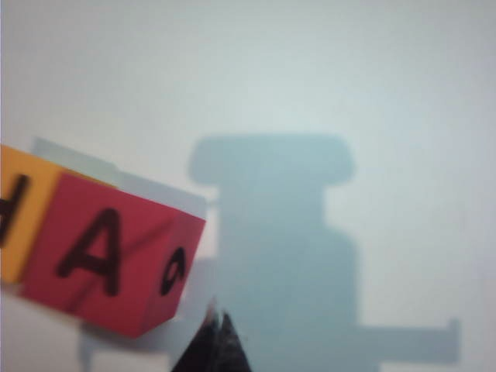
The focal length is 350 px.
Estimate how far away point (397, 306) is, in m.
0.171
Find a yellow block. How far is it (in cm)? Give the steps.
Position in the image: (43, 173)
Opposite edges: (5, 281), (50, 162)
Span in pixels = √((50 - 5)² + (281 - 162)²) = 127 px
Physical span ≈ 5.1 cm
Distance from the camera = focal length × physical span / span in pixels = 350 × 5.1 / 127 = 14.1 cm
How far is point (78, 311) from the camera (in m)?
0.134
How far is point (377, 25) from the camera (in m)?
0.189
